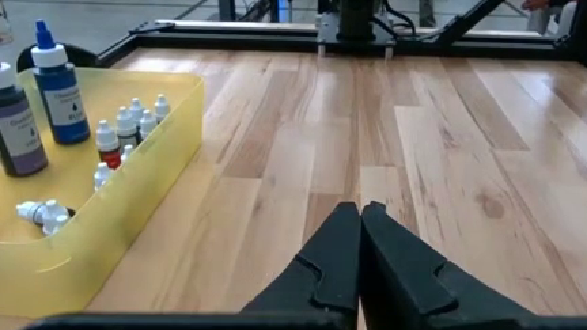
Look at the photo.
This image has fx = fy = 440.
The direct distance between the tray at [90, 242] and the small whitish droppers at [131, 126] works out to 16 cm.
The distance from the camera to the tray at [90, 242] comes out to 28 cm.
In this image, the depth of the spot at pixel [525, 193] is roughly 37 cm.
From the viewpoint of this photo, the small whitish droppers at [131, 126] are 41 cm away.
The range from the camera to the spot at pixel [175, 219] is 36 cm.
From the viewpoint of this photo, the spot at pixel [103, 78] is 46 cm away.
